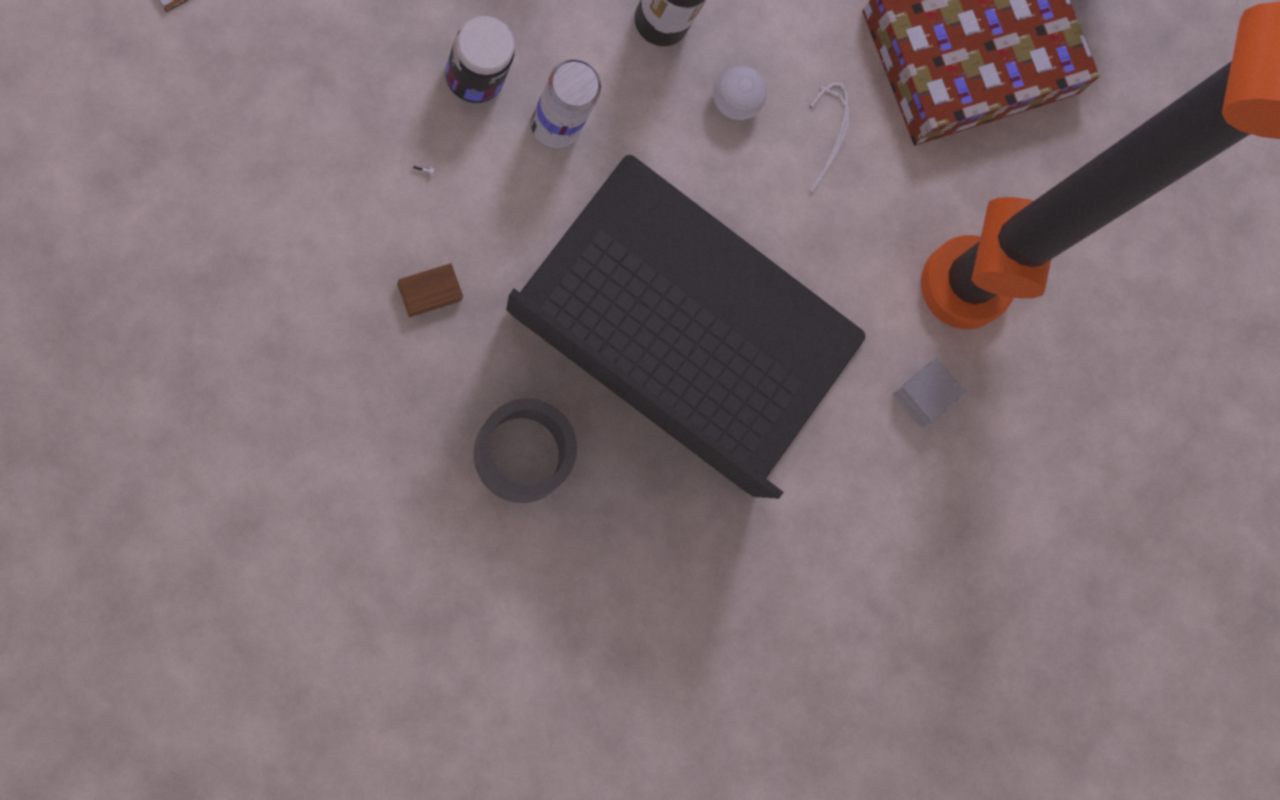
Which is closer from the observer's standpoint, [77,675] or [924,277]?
[77,675]

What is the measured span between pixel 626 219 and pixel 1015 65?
45.2 centimetres

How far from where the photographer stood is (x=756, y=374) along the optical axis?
2.274m

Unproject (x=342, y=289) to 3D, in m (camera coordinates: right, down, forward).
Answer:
(-0.301, -0.112, 2.221)

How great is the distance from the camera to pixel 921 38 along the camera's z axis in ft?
7.637

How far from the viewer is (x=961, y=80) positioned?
232.8 cm

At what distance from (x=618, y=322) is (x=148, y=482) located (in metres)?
0.498

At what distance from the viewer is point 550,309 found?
224.5 cm

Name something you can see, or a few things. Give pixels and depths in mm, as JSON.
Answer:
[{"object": "jar", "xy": [480, 59], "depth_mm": 2187}, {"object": "ball", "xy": [740, 92], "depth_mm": 2284}]

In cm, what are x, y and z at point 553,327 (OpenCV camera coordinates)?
(-8.1, -6.8, 204.8)

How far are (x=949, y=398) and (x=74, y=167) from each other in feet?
3.021

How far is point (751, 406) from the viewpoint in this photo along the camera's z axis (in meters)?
2.267

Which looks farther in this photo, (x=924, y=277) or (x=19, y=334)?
(x=924, y=277)

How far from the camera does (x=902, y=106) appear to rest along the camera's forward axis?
7.755 ft

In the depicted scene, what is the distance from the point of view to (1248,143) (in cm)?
244.6

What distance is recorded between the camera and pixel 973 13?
2.345 metres

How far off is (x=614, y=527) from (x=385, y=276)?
1.133ft
